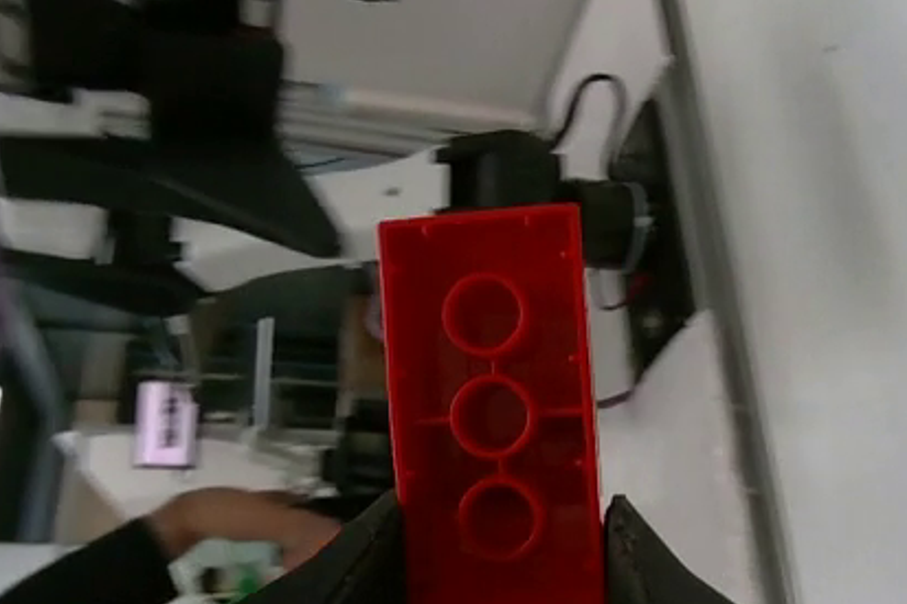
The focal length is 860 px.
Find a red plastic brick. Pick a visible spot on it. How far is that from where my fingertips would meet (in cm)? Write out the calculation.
Where the fingertips would meet: pixel (510, 508), depth ≈ 14.9 cm
Red plastic brick: pixel (493, 422), depth ≈ 13.0 cm
Forward = object depth - fingertip depth = 13.0 - 14.9 = -1.9 cm
Right of the fingertips ≈ -0.2 cm
Down from the fingertips ≈ -1.5 cm
Straight-line distance = √(forward² + right² + down²) = √((-1.9)² + (-0.2)² + (-1.5)²) = 2.4 cm
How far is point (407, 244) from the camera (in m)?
0.131
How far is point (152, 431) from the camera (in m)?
4.004
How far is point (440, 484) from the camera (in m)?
0.131
